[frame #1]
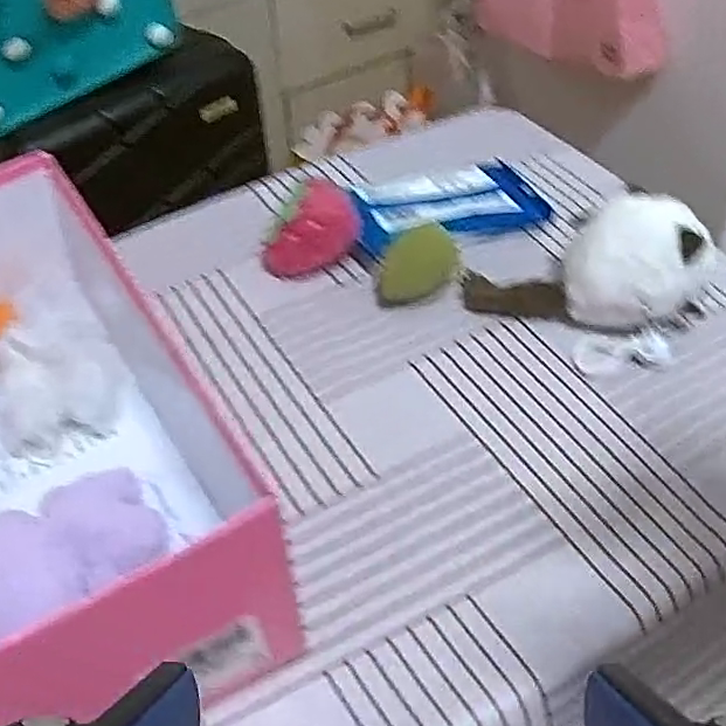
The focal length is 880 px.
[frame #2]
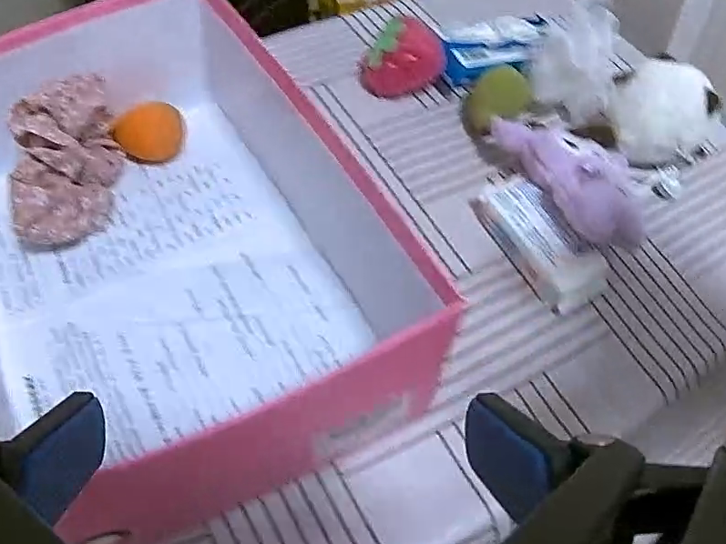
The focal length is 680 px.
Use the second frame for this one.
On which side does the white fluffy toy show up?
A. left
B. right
B
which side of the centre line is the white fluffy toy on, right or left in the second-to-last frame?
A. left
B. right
A
